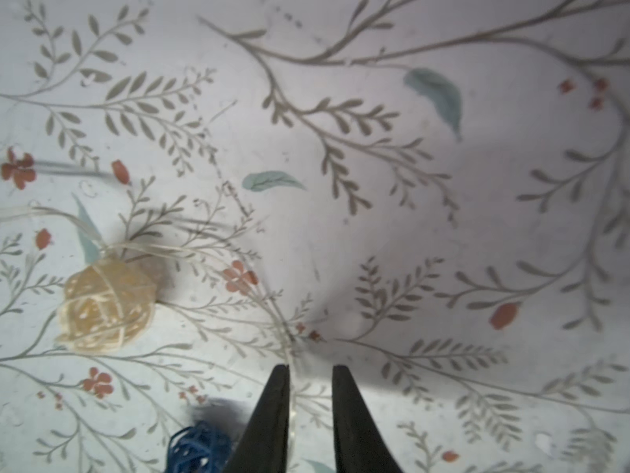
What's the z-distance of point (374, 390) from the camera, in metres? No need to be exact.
0.11 metres
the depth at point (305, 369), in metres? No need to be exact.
0.11 metres
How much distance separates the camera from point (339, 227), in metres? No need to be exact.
0.10 metres
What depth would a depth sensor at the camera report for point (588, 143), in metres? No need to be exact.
0.09 metres
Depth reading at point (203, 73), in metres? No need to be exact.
0.10 metres
